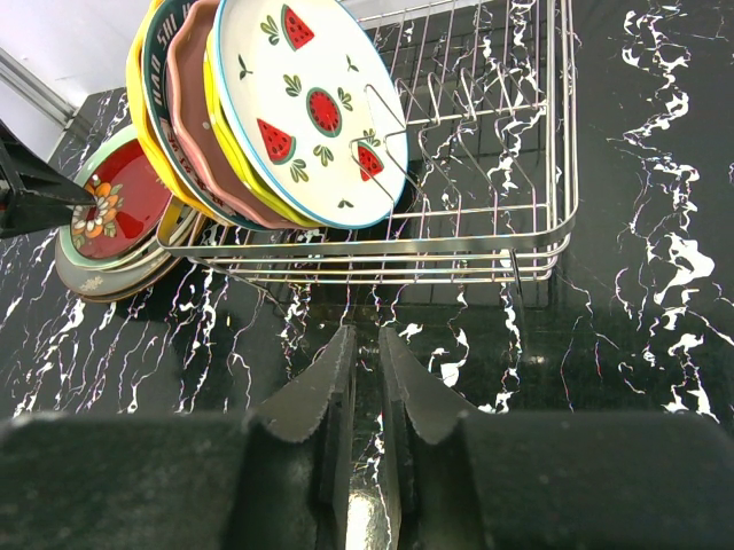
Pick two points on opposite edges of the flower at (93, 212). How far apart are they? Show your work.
Physical size ≈ 6.8 cm
Edges: (83, 234), (109, 183)
Size in the image = √((109 − 83)² + (234 − 183)²) = 57 px
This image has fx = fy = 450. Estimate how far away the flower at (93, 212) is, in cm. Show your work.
Depth = focal length × physical size / size in the image = 450 × 6.8 / 57 = 53.7 cm
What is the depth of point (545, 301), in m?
0.338
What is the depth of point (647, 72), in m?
0.401
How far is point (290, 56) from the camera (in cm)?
34.7
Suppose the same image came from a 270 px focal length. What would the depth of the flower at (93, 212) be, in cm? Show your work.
Depth = focal length × physical size / size in the image = 270 × 6.8 / 57 = 32.2 cm
